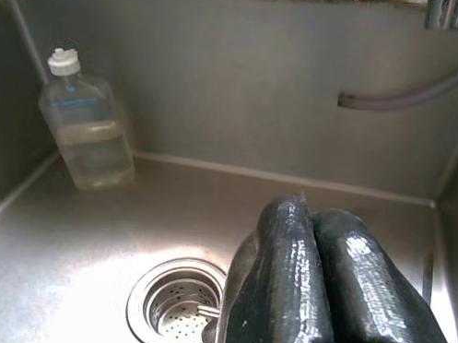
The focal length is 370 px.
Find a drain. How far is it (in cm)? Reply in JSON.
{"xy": [165, 320], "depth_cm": 36.8}
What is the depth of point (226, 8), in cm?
36.7
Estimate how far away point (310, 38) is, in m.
0.37
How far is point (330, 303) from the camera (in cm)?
6.3
